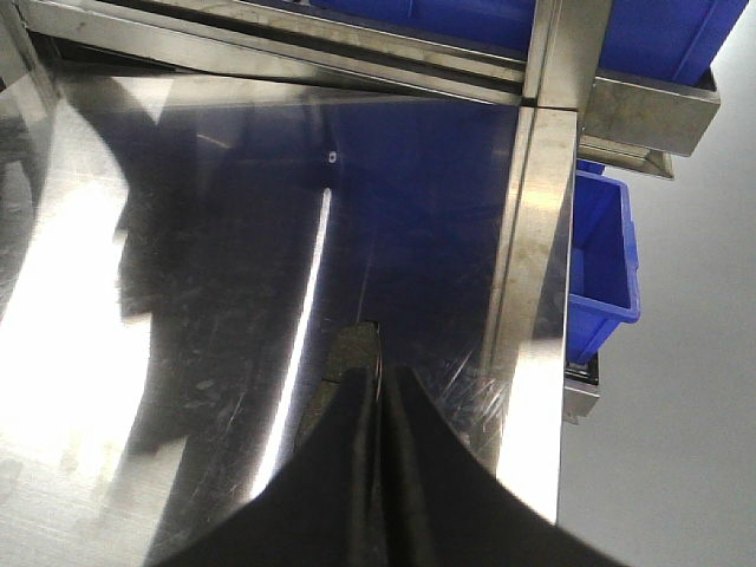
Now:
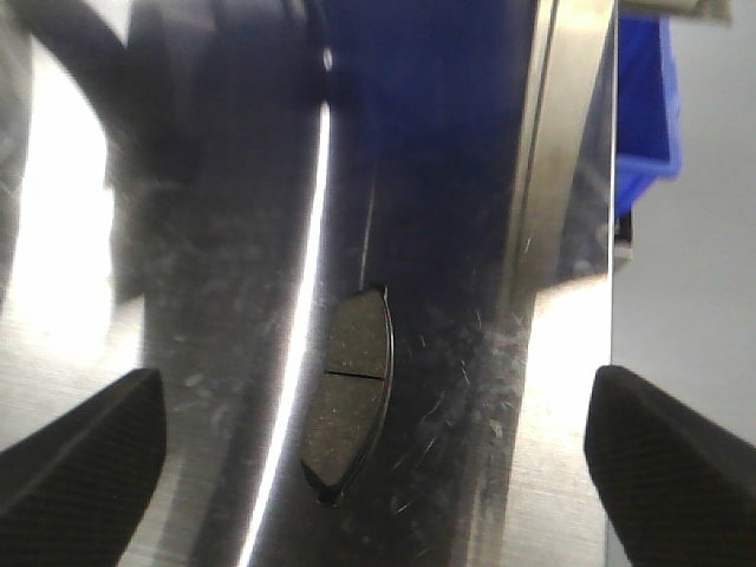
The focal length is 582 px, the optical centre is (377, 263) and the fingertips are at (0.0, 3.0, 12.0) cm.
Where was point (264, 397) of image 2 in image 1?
[265, 401]
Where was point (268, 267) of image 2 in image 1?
[279, 302]
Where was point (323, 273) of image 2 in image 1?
[324, 310]
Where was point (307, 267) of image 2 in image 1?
[311, 304]
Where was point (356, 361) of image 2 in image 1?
[350, 373]
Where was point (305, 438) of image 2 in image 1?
[300, 432]
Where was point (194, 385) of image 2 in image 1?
[205, 389]
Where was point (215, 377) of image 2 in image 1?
[224, 383]
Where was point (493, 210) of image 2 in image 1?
[472, 275]
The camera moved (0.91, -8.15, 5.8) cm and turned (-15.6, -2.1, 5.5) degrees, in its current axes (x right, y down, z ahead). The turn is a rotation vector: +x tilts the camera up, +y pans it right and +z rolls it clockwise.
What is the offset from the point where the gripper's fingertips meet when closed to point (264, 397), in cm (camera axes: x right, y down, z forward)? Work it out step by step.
Same point in image 1: (265, 401)
Lens distortion: small
Without the rotation = (265, 401) rotated by (15.6, 2.1, -5.5) degrees = (296, 249)
Disparity in y = 249 - 397 = -148 px
Pixels from centre = 249 - 263 = -14 px
Depth = (focal length * move down - pixels from centre * move ahead) / disparity = (582 * (-8.15) - (-14) * 5.8) / (-148) = (-4743.3 - (-81.2)) / (-148) = -4662.1 / (-148) = 31.5 cm
Right of the camera = (x - centre x) * depth / focal length = (264 - 377) * 31.5 / 582 = -6.1 cm
Down from the camera = (y - centre y) * depth / focal length = (397 - 263) * 31.5 / 582 = 7.3 cm
Offset = (right, down, depth) - fingertips = (-6.1, 7.3, 31.5) - (0.0, 3.0, 12.0) = (-6.1, 4.3, 19.5) cm
Between the fingers? no
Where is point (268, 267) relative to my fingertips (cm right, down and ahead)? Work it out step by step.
Same point in image 1: (279, 302)
Lens distortion: small
Without the rotation = (279, 302) rotated by (15.6, 2.1, -5.5) degrees = (296, 151)
Disparity in y = 151 - 267 = -116 px
Pixels from centre = 151 - 263 = -112 px
Depth = (focal length * move down - pixels from centre * move ahead) / disparity = (582 * (-8.15) - (-112) * 5.8) / (-116) = (-4743.3 - (-649.6)) / (-116) = -4093.7 / (-116) = 35.3 cm
Right of the camera = (x - centre x) * depth / focal length = (268 - 377) * 35.3 / 582 = -6.6 cm
Down from the camera = (y - centre y) * depth / focal length = (267 - 263) * 35.3 / 582 = 0.2 cm
Offset = (right, down, depth) - fingertips = (-6.6, 0.2, 35.3) - (0.0, 3.0, 12.0) = (-6.6, -2.8, 23.3) cm
Between the fingers? no
